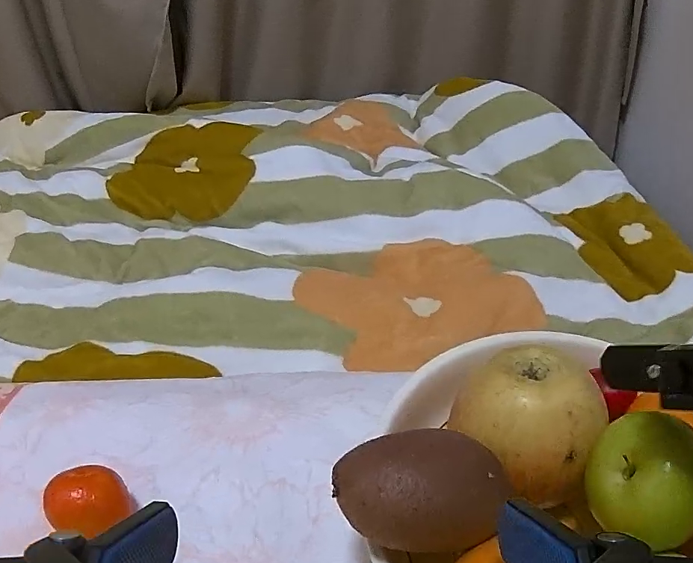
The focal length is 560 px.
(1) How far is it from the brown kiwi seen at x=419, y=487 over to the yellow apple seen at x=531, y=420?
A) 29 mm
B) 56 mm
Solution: B
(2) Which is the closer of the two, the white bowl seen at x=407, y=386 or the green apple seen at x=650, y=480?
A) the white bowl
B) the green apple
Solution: B
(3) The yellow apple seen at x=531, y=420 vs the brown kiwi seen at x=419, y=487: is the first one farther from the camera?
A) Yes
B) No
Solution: A
